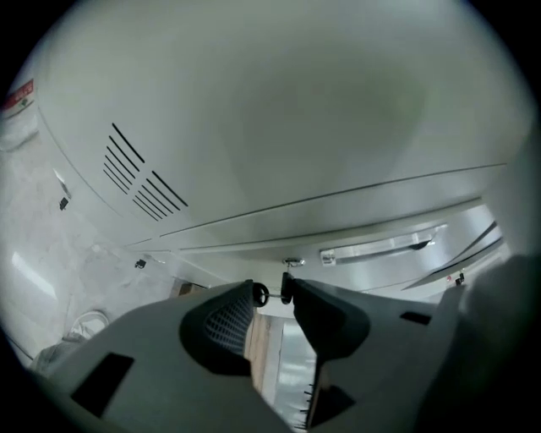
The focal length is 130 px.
straight-line distance the spot at pixel (265, 136) to the locker door at (372, 236): 86 mm
direct distance the spot at pixel (230, 243)–the key at (287, 287): 62 mm
camera range to the key at (287, 287): 98 mm
the locker door at (372, 236) depth from viewpoint: 71 mm
the spot at pixel (177, 211) range from camera: 83 mm
measured distance the spot at pixel (382, 242) to the spot at pixel (221, 250): 135 mm
